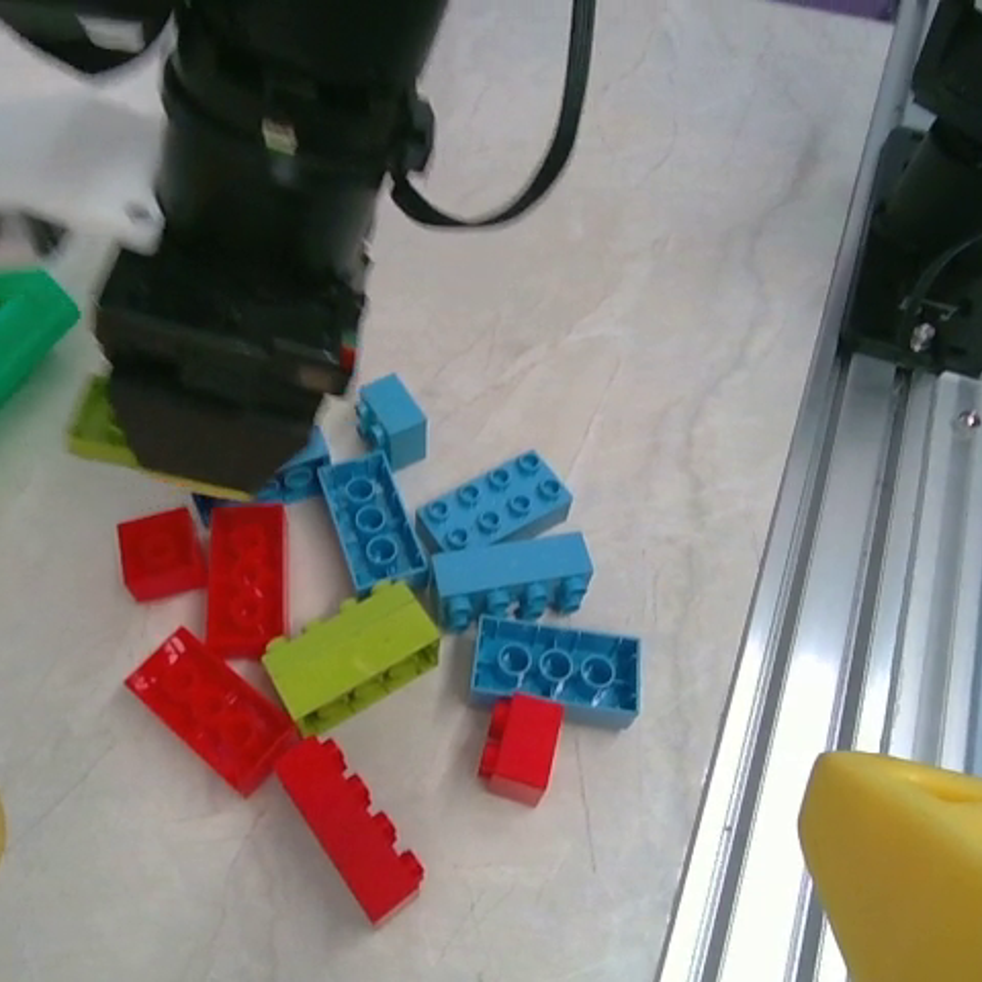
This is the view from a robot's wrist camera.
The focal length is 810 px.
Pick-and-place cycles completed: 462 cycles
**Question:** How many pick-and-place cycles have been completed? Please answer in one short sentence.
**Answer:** A total of 462 cycles have been completed.

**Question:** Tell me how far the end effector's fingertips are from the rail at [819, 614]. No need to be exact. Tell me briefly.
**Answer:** My estimate: 0.31 meters.

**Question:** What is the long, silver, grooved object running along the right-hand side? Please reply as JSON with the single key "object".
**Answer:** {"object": "metal rail"}

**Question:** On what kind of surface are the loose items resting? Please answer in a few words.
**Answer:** A pale, marble-patterned surface

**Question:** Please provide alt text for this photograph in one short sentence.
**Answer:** Colourful toy building bricks lie scattered beneath a black robotic device, beside a metal rail.

